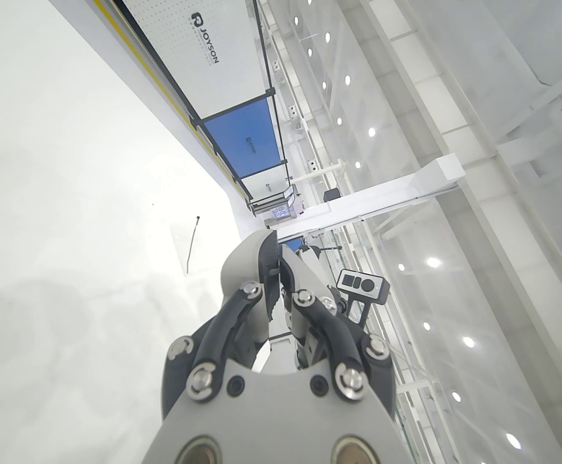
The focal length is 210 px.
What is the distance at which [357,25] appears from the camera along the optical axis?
342.1cm

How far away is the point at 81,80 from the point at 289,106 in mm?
5824

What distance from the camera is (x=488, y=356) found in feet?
9.102

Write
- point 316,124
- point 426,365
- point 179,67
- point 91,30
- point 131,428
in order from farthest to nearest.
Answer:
point 316,124
point 426,365
point 179,67
point 91,30
point 131,428

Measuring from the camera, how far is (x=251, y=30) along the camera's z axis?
160.4cm

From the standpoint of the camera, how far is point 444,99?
2.533 metres

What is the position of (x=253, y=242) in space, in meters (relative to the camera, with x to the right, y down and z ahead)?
(-0.013, -0.002, 0.112)

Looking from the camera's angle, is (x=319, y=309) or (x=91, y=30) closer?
(x=319, y=309)

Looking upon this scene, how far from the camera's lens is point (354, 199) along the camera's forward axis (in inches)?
120.50

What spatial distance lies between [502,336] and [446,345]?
1.126m

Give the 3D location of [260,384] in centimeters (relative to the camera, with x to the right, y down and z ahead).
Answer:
(-0.5, 4.2, 6.1)

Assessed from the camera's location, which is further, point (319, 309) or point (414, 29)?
point (414, 29)

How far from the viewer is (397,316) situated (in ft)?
15.096

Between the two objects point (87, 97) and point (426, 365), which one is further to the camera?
point (426, 365)

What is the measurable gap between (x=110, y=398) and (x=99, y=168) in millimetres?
245

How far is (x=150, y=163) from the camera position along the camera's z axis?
1.106 feet

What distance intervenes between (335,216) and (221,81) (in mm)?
2232

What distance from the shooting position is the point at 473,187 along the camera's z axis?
233.3 centimetres

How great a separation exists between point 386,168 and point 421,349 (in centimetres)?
381.2

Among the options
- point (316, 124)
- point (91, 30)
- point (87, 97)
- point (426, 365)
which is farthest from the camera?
point (316, 124)

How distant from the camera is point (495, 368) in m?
2.694

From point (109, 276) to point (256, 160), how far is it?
3.052 meters

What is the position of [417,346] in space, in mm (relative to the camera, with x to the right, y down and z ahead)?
(3042, 2149, 4269)
